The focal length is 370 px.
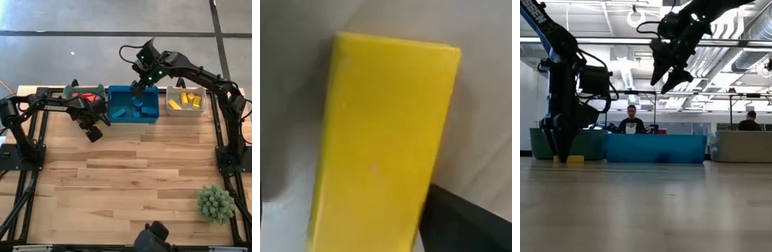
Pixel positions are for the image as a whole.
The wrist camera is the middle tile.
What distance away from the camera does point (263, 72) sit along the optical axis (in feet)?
0.310

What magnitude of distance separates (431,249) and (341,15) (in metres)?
0.065

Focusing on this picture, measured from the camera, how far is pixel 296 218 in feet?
0.348

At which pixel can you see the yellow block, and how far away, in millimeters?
(383, 149), 92 millimeters

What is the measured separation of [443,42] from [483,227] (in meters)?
0.046

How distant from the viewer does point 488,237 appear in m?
0.076

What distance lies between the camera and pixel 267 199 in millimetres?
104

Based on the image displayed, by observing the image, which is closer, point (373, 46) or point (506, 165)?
point (373, 46)

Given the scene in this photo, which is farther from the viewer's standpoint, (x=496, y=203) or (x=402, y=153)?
(x=496, y=203)

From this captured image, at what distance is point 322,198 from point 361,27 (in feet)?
0.148

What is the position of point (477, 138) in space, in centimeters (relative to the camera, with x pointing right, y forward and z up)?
(2.4, 10.7, -0.3)

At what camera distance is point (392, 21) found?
0.095 meters

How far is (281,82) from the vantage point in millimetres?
96

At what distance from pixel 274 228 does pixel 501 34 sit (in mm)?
82

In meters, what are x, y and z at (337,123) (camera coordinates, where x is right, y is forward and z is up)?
(-0.012, 0.089, 0.001)

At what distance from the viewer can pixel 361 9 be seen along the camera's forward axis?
94 millimetres

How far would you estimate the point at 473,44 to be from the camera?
3.91 inches
